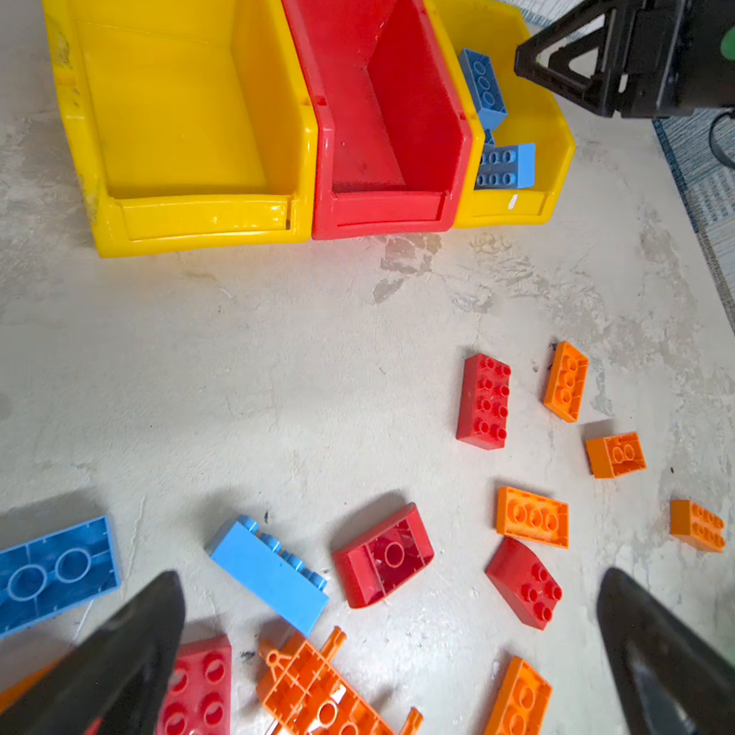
(1) how far sideways is the upturned dark blue brick at <17, 583> from the tool tip
(in m)
Solution: Left by 0.160 metres
(2) Quick one: depth of the pale blue brick at <268, 577>? (in m)
Solution: 0.211 metres
(3) How far must I push the gripper forward so the fingertips line up with the upturned dark blue brick at <17, 583>? (in m)
Solution: 0.055 metres
(4) What lateral correction lines the TCP up with the pale blue brick at <268, 577>? (in m)
Solution: Left by 0.063 metres
